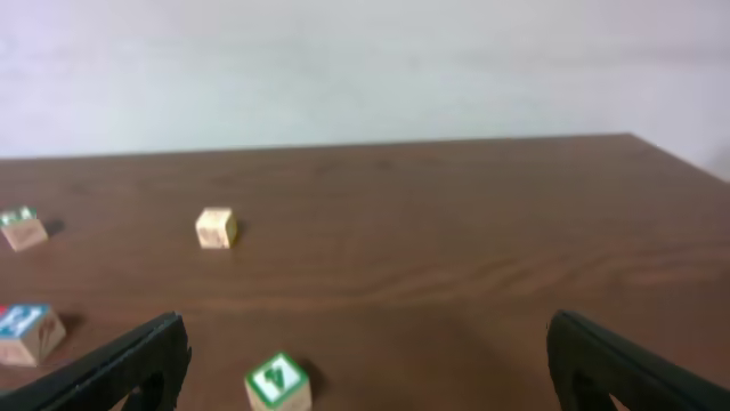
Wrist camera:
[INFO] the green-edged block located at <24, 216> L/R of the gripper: left
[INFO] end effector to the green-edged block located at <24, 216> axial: 0.262 meters
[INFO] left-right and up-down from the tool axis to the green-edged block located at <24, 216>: 0.348 meters left; 0.097 meters down
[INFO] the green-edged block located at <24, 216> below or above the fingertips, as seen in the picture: above
